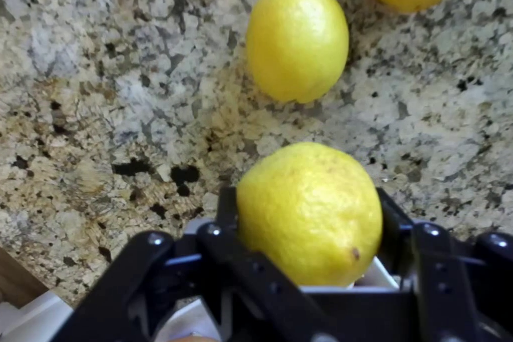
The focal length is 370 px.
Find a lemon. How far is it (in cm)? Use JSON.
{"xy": [298, 27], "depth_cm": 18.7}
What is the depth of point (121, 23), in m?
0.239
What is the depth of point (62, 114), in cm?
26.7
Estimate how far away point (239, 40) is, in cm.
24.1
